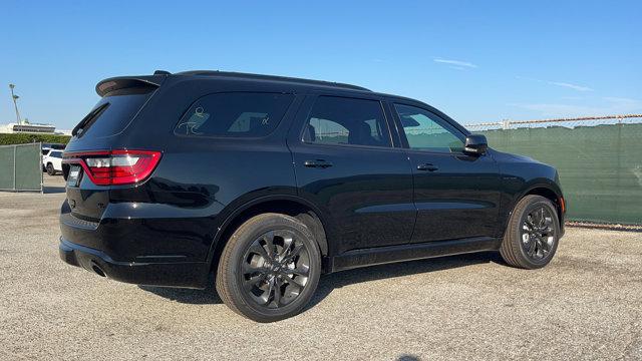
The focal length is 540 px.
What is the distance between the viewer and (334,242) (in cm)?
420

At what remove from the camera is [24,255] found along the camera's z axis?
636 centimetres

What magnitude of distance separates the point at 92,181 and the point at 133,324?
1.06m

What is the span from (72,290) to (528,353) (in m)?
3.73

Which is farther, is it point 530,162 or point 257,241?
point 530,162

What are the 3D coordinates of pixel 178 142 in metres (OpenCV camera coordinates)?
(-0.95, -0.25, 3.58)

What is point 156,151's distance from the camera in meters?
3.48

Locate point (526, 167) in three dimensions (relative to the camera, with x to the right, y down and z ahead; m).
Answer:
(2.12, -0.13, 5.56)

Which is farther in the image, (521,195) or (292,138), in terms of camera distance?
(521,195)

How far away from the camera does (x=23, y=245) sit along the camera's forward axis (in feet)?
23.3

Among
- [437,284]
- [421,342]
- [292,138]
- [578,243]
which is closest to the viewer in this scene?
[421,342]

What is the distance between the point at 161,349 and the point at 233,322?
0.63 meters

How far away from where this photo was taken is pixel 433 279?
512 cm

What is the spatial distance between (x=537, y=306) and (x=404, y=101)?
2098 millimetres

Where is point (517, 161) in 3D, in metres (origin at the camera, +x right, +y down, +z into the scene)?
(2.02, -0.19, 5.54)

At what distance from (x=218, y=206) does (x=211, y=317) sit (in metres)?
0.90

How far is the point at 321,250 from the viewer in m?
4.23

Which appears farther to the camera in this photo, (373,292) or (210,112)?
(373,292)

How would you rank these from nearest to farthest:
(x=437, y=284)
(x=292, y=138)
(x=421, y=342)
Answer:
(x=421, y=342), (x=292, y=138), (x=437, y=284)

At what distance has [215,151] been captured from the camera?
12.0 feet

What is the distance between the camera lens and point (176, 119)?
12.0ft

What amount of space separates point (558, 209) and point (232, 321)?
394cm

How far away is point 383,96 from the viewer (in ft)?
16.0
